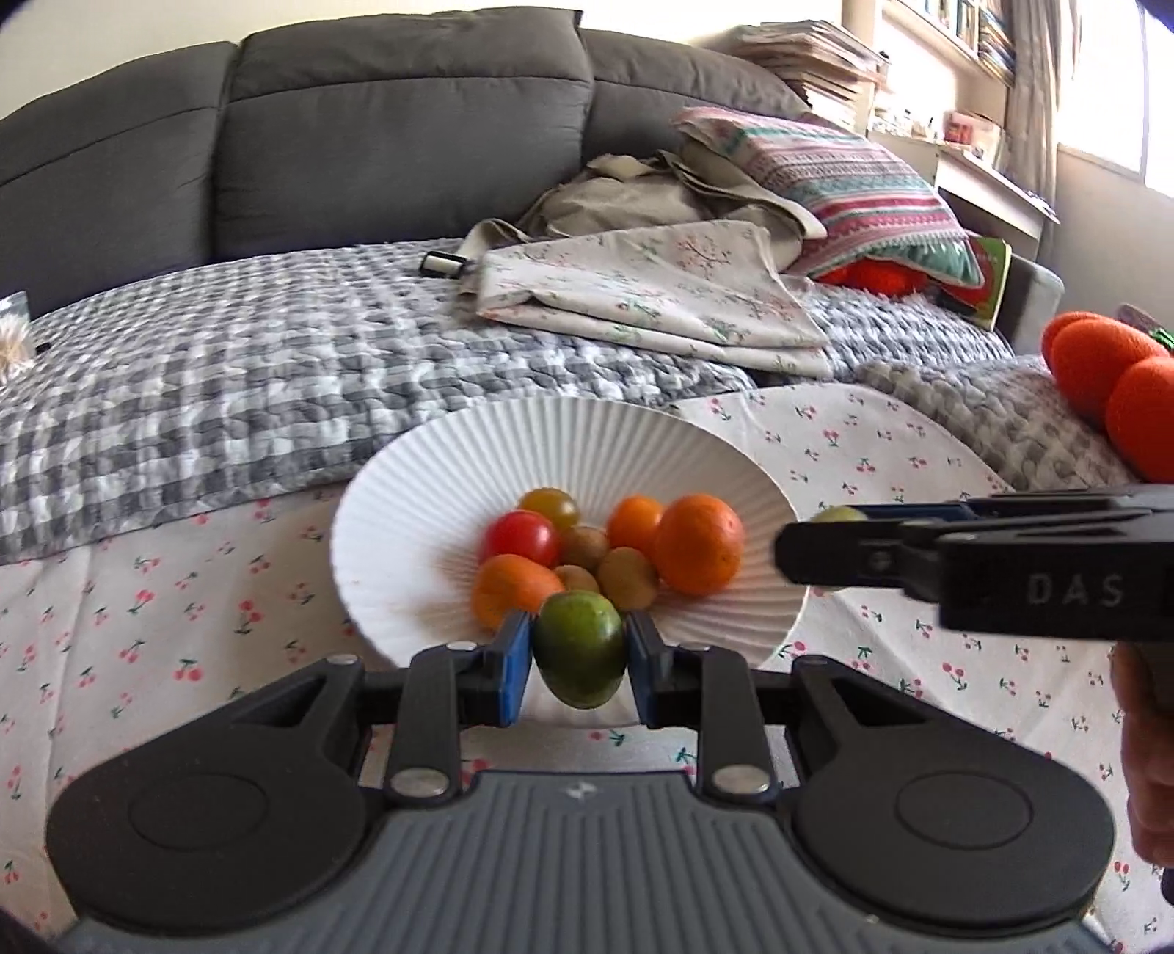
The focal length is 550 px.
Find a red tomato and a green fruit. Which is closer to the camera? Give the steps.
Red tomato: at (527, 534), depth: about 23.9 cm
Green fruit: at (577, 641), depth: about 13.2 cm
Compare the depths: 13.2 < 23.9
Answer: green fruit
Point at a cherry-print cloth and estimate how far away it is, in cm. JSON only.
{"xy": [132, 634], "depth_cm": 20.2}
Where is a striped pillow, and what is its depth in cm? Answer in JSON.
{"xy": [874, 207], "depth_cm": 53.3}
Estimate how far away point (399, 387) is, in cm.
33.0
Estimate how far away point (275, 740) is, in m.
0.061
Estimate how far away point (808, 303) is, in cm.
53.0
